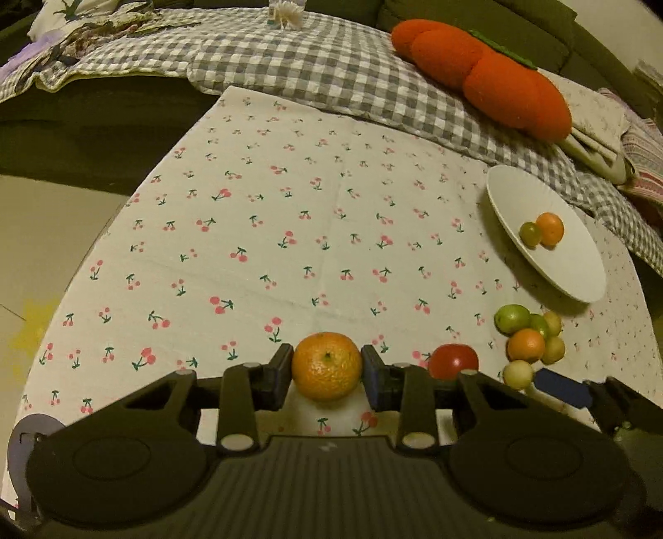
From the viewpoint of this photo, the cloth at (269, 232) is 25.1 cm away.
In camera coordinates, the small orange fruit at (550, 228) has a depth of 31.3 cm.
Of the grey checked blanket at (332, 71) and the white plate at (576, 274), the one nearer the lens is the white plate.
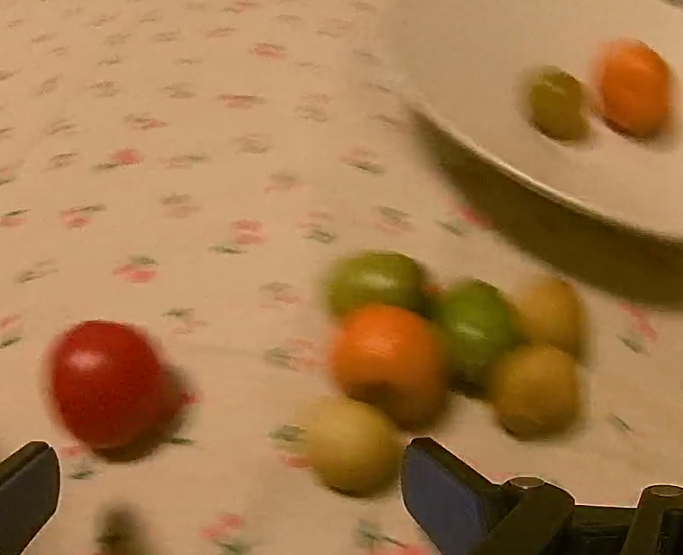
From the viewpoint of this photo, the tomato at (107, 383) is 17.0 cm away.
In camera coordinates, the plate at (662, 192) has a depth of 25.2 cm.
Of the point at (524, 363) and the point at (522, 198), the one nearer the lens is the point at (524, 363).
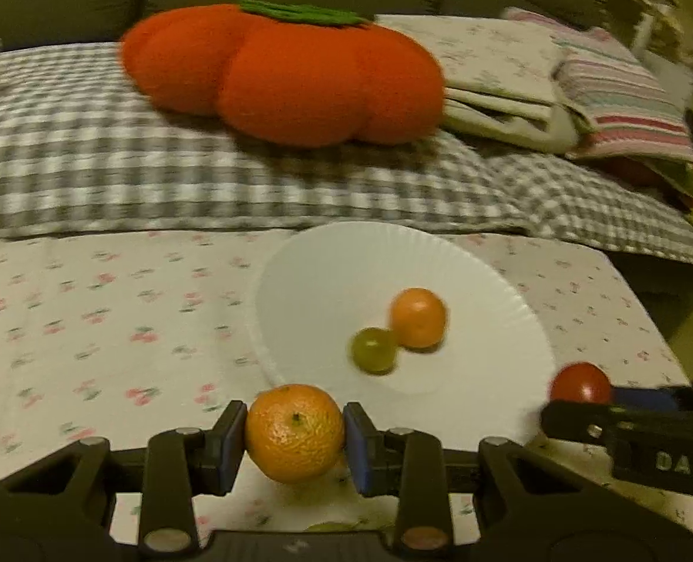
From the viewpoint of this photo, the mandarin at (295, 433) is 13.1 cm away.
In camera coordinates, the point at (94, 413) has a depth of 21.6 cm.
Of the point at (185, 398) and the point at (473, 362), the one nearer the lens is the point at (185, 398).
